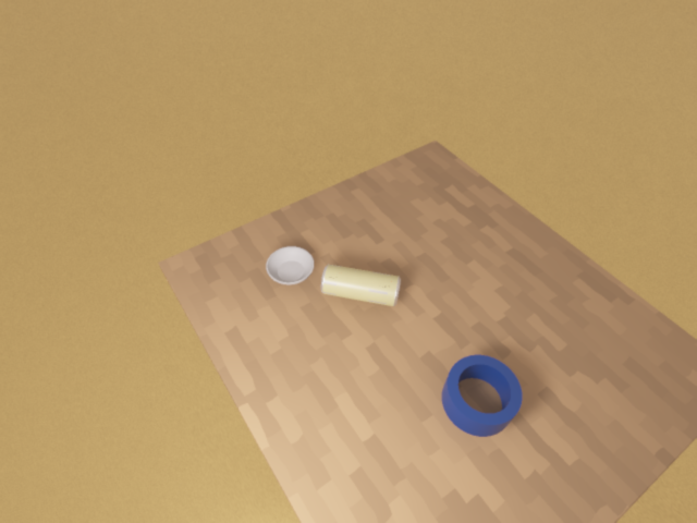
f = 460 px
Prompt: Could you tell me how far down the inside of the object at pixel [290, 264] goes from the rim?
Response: About 1.9 cm.

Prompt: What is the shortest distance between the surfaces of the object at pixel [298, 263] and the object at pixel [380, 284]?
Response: About 2.5 cm.

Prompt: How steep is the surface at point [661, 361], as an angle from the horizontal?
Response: About 0 degrees.

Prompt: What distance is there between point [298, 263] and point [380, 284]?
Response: About 17.4 cm.

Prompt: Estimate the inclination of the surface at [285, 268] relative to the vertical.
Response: About 89 degrees.

